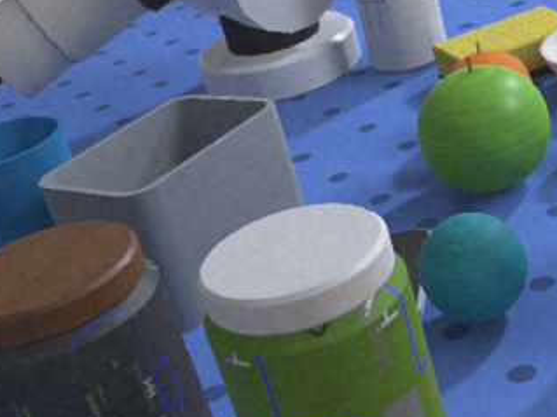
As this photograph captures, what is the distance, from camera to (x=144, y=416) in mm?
515

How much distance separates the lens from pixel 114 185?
29.74 inches

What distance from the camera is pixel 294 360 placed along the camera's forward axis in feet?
1.352

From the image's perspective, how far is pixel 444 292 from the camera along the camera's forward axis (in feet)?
1.937

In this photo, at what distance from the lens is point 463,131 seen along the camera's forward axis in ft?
2.304

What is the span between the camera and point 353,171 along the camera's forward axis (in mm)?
831

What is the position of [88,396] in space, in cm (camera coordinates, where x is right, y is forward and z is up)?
(-7.6, 50.2, -7.7)

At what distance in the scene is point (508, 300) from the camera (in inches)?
23.32

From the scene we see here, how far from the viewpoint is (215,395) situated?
626 mm

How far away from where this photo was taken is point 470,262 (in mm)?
582
